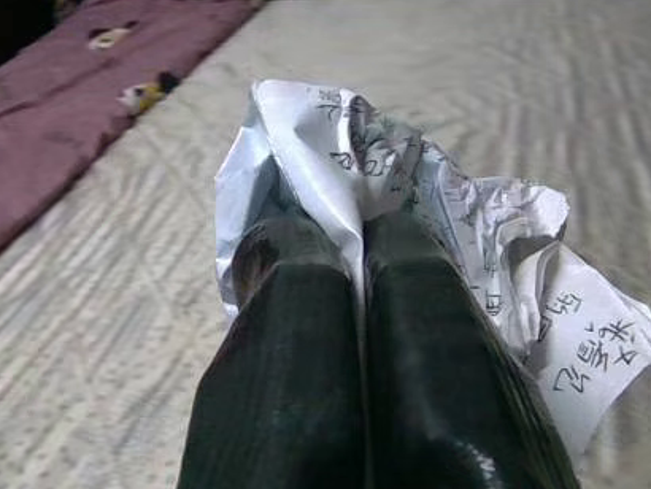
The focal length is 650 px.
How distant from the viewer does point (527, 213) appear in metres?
0.129

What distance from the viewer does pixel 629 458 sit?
18.62 inches

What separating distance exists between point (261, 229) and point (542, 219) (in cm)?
6.1

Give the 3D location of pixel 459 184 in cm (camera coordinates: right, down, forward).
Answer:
(2.6, -1.2, 12.9)

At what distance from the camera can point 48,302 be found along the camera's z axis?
677mm

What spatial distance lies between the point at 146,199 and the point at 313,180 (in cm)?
74.9

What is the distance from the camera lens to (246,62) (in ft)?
3.623

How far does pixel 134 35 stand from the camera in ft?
3.944

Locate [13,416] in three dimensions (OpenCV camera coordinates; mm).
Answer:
(-274, 151, 561)

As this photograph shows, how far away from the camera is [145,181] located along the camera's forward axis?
84.2cm

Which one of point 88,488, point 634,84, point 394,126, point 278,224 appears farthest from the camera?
point 634,84

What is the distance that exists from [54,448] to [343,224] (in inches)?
20.55

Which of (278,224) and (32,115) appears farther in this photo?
(32,115)

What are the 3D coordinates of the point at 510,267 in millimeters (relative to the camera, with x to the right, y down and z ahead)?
(35, 4, 125)

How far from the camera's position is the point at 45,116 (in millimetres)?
994

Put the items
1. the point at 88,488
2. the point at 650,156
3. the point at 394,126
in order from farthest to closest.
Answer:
1. the point at 650,156
2. the point at 88,488
3. the point at 394,126

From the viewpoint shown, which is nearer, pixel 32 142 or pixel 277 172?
pixel 277 172

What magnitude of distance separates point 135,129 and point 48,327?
0.411 meters

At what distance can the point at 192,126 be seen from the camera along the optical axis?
944 mm

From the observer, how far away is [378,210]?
4.34 inches

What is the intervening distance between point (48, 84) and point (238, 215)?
111.0cm

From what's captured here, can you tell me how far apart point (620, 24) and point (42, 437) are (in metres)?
1.011

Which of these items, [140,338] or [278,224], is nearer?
[278,224]
